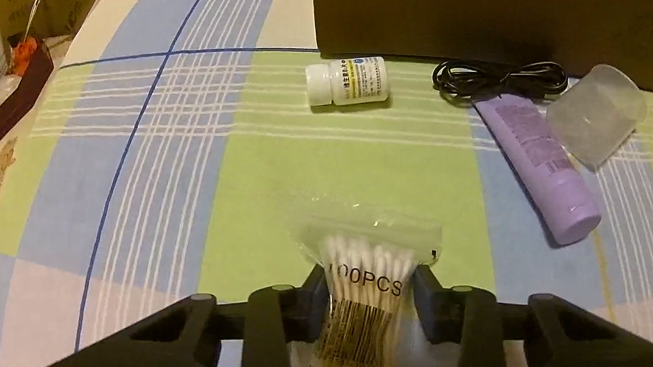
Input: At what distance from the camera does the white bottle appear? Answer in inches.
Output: approx. 8.0 inches
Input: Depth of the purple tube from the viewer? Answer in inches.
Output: approx. 7.0 inches
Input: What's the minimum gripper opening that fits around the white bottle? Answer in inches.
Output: approx. 1.0 inches
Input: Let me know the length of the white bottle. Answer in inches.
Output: approx. 1.8 inches
